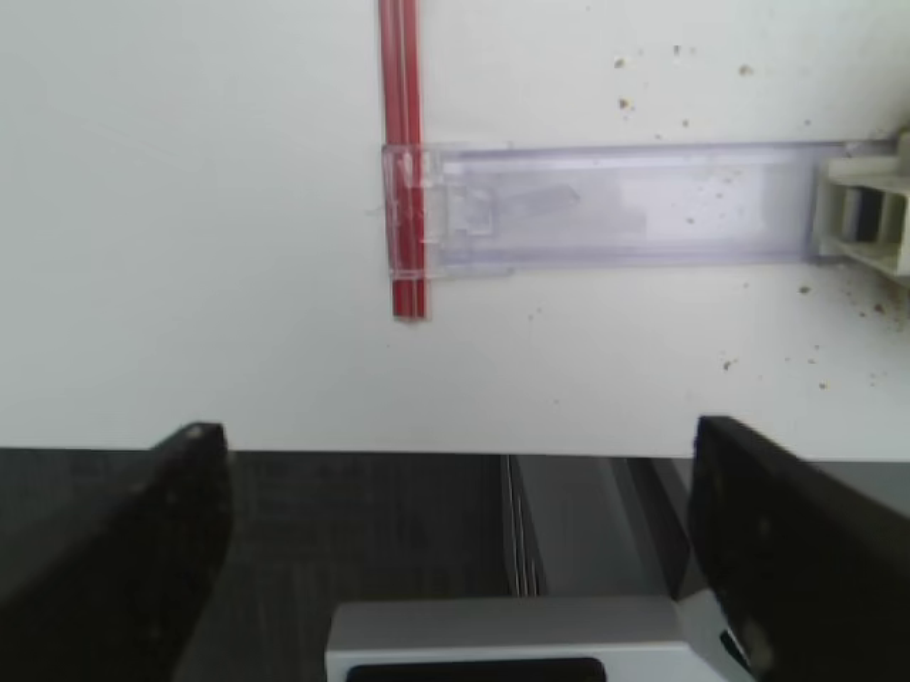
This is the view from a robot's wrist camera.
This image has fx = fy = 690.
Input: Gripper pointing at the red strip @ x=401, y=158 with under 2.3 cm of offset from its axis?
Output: Nope.
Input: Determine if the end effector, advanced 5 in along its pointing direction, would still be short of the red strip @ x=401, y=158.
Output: Nope.
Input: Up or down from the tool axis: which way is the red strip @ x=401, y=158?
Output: Up.
